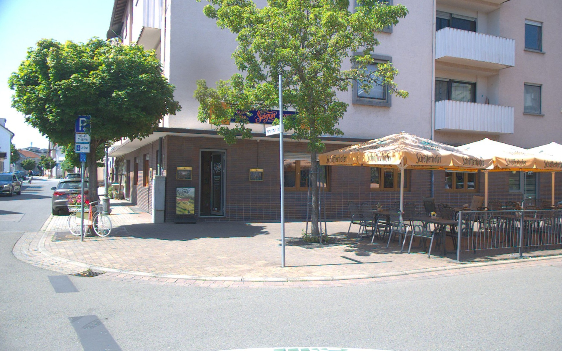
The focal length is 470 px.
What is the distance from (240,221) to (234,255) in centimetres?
615

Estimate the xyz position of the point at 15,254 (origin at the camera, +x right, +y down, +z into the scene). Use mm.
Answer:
(-5879, 1710, 10288)

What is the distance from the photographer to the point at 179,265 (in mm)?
8908

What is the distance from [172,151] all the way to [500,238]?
405 inches

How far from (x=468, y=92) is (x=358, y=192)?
8.10m

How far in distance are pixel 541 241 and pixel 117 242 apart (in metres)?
11.4

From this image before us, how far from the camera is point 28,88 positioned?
12.1 metres

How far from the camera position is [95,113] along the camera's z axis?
38.8 feet

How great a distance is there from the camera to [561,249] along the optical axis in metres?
12.0

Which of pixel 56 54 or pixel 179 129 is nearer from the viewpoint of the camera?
pixel 56 54

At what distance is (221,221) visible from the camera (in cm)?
1589

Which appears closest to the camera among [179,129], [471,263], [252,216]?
[471,263]

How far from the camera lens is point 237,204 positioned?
1626cm

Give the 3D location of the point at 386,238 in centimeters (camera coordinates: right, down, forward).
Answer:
(273, 171, 1283)

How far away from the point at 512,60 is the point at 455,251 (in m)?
13.0

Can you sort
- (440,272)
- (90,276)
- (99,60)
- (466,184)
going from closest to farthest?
(90,276), (440,272), (99,60), (466,184)

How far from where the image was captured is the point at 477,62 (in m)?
20.1

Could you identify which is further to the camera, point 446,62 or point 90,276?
point 446,62

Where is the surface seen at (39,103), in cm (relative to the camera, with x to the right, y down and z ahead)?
(-628, -168, 1207)

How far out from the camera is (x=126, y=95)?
11695 millimetres

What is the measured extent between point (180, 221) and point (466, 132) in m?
12.8

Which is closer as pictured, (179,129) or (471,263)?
(471,263)

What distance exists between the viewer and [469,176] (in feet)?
68.2
